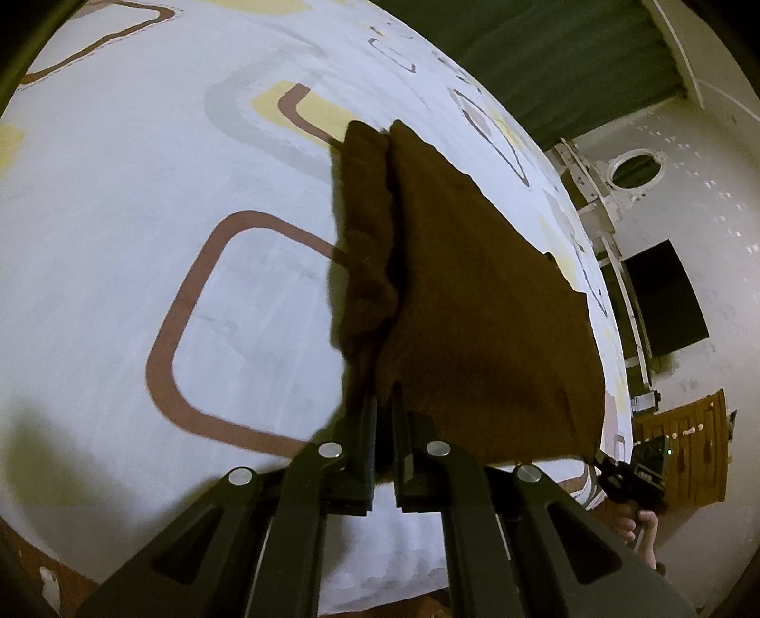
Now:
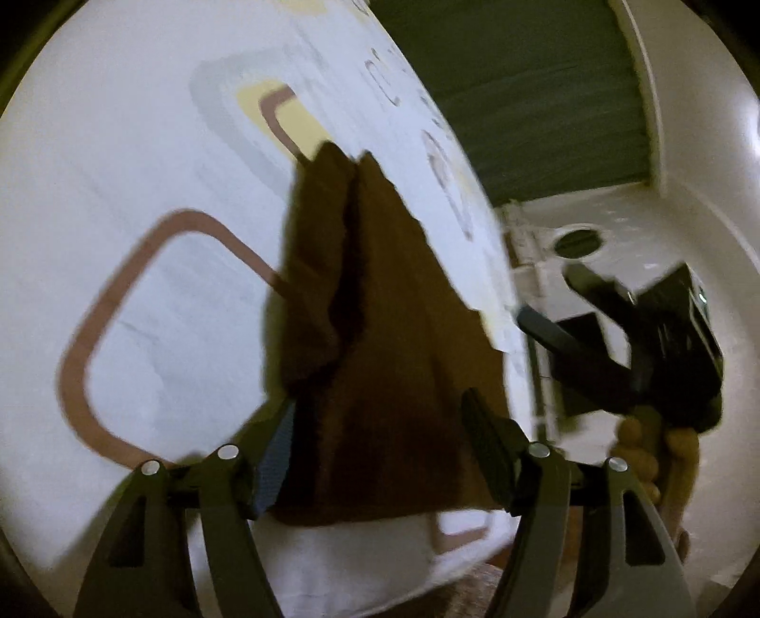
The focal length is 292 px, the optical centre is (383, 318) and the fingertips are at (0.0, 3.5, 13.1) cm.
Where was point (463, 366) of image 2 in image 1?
[540, 309]
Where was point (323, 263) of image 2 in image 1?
[376, 228]
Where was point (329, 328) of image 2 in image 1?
[388, 285]
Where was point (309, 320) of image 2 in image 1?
[370, 282]
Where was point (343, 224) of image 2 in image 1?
[387, 191]
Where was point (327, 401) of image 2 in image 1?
[394, 351]
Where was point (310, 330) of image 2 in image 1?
[374, 290]
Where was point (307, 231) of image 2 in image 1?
[356, 204]
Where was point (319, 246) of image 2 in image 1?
[370, 215]
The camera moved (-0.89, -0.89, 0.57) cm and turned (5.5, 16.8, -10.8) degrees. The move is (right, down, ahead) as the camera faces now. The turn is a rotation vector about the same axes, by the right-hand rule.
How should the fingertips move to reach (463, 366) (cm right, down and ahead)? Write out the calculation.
In image 1: (540, 309)
Lens distortion: too large to triangulate
Depth ≈ 29.8 cm
Right of the camera ≈ 8.5 cm
Down from the camera ≈ 5.0 cm
From the fingertips = (right, down, depth) - fingertips = (8.5, 5.0, 29.8) - (0.0, 3.5, 13.1) = (8.5, 1.5, 16.7) cm
Would the fingertips close on that exact spot? no
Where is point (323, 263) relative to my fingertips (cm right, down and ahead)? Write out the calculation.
In image 1: (376, 228)
Lens distortion: too large to triangulate
Depth ≈ 13.8 cm
Right of the camera = (x - centre x) * depth / focal length = (323 - 383) * 13.8 / 292 = -2.8 cm
Down from the camera = (y - centre y) * depth / focal length = (263 - 318) * 13.8 / 292 = -2.6 cm
From the fingertips = (right, down, depth) - fingertips = (-2.8, -2.6, 13.8) - (0.0, 3.5, 13.1) = (-2.8, -6.1, 0.7) cm
Would the fingertips close on that exact spot? no
